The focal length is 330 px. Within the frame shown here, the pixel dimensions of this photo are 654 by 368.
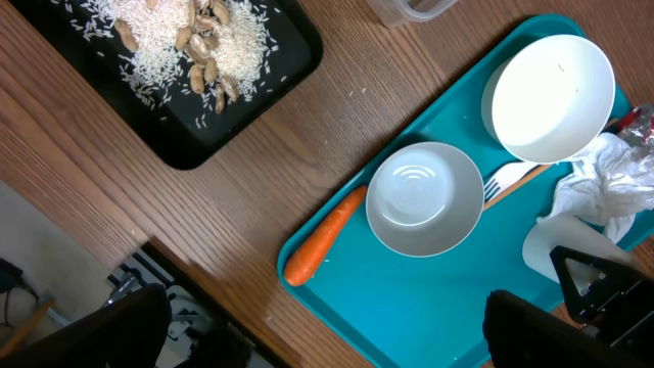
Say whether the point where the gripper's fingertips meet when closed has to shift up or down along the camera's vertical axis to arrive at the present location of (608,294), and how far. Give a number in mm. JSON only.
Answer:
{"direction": "down", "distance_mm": 61}

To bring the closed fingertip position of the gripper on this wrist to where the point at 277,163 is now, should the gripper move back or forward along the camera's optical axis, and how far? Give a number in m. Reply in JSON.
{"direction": "forward", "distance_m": 0.264}

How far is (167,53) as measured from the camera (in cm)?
31.8

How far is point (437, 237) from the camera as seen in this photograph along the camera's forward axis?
36.9cm

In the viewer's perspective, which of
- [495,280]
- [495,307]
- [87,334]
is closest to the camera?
[87,334]

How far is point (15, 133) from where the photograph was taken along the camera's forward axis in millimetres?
332

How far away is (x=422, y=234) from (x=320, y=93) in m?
0.19

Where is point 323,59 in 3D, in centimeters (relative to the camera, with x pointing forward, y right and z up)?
(33.5, -0.5, 12.7)

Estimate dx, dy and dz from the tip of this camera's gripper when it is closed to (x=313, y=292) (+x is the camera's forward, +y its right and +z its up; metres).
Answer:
(0.306, -0.017, -0.096)

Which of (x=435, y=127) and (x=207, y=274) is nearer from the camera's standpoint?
(x=435, y=127)

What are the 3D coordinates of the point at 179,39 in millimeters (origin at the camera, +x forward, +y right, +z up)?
(311, -140, 137)

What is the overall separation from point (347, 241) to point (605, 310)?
244mm

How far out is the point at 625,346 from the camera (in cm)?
27.6

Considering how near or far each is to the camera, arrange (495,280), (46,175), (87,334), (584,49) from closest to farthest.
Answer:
(87,334)
(584,49)
(46,175)
(495,280)

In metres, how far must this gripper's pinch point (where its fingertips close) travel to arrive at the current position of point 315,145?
0.27

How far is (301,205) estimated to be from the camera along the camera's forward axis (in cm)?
37.4

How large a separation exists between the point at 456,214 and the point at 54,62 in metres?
0.44

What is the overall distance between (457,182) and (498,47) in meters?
0.14

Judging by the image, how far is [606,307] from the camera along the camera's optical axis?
0.935 ft

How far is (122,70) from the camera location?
1.051 feet

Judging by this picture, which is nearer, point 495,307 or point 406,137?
point 495,307

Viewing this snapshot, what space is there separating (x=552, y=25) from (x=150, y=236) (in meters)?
0.48

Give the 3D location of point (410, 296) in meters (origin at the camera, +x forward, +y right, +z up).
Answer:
(0.412, 0.102, -0.139)

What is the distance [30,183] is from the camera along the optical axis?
0.35m

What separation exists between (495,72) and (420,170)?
0.12 m

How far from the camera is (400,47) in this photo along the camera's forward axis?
0.34 meters

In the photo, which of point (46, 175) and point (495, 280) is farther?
point (495, 280)
